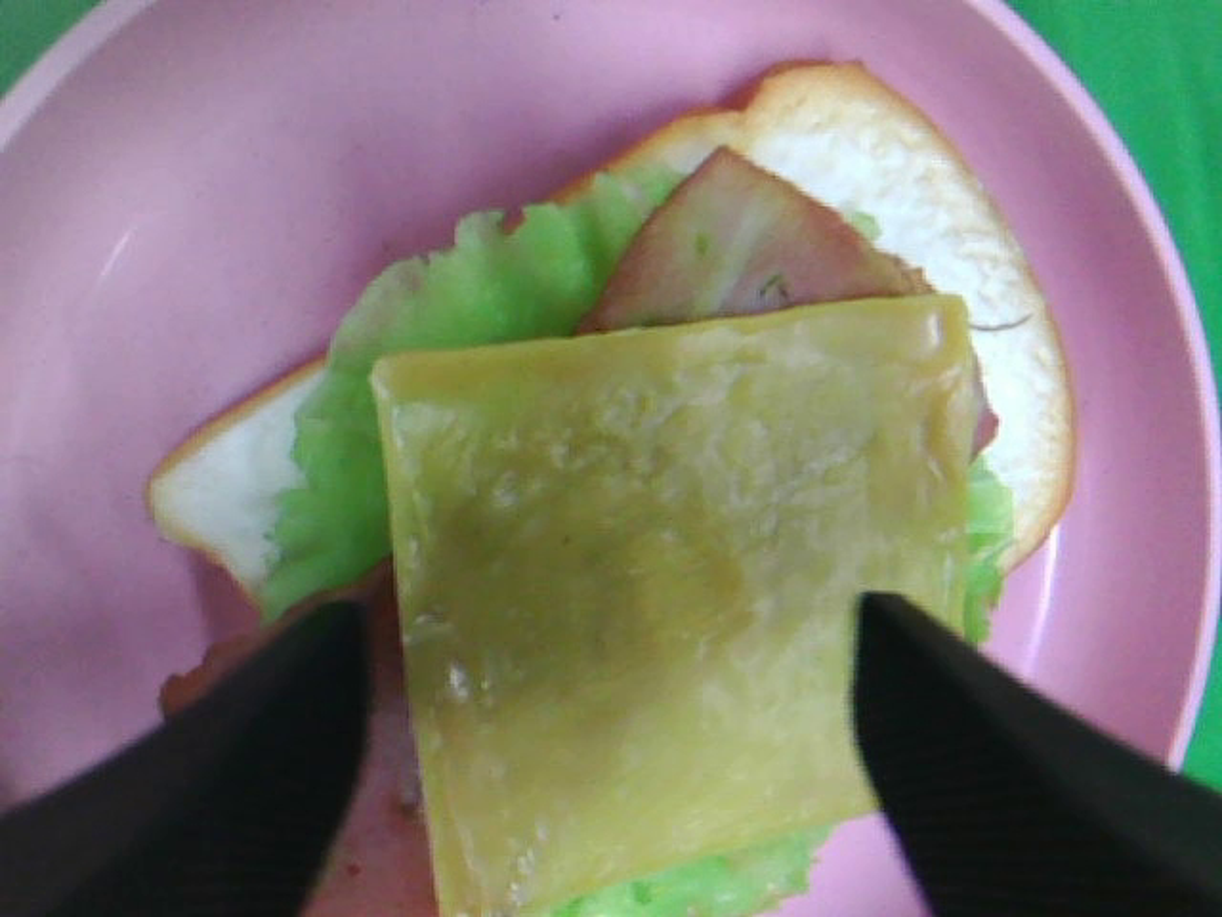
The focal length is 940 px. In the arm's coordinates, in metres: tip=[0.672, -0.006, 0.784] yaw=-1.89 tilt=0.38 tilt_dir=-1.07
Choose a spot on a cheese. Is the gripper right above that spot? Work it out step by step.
Cheese: pixel (669, 595)
Spot straight below the gripper: (590, 644)
Offset right in the picture ≈ 0.012 m
Offset up in the picture ≈ 0.006 m
Picture right, in the arm's axes = (cos(yaw), sin(yaw)) = (cos(-1.89), sin(-1.89)) = (-0.314, -0.949)
Picture up, in the arm's axes = (-sin(yaw), cos(yaw)) = (0.949, -0.314)
Move = offset right × picture right + offset up × picture up = 0.012 × (-0.314, -0.949) + 0.006 × (0.949, -0.314) = (0.002, -0.013) m
Goal = tip + move = (0.672, -0.006) + (0.002, -0.013) = (0.674, -0.019) m
Length of the move = √(0.002² + (-0.013)²) = 0.013 m
Lined up (within 0.02 m)? 0.013 < 0.02, so yes
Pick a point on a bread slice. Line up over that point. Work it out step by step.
Bread slice: pixel (860, 155)
Spot straight below the gripper: (590, 644)
Offset right in the picture ≈ 0.047 m
Offset up in the picture ≈ 0.071 m
Picture right, in the arm's axes = (cos(yaw), sin(yaw)) = (cos(-1.89), sin(-1.89)) = (-0.314, -0.949)
Picture up, in the arm's axes = (-sin(yaw), cos(yaw)) = (0.949, -0.314)
Move = offset right × picture right + offset up × picture up = 0.047 × (-0.314, -0.949) + 0.071 × (0.949, -0.314) = (0.053, -0.067) m
Goal = tip + move = (0.672, -0.006) + (0.053, -0.067) = (0.725, -0.073) m
Length of the move = √(0.053² + (-0.067)²) = 0.085 m
Lined up already (within 0.02 m)? 0.085 ≥ 0.02, so no
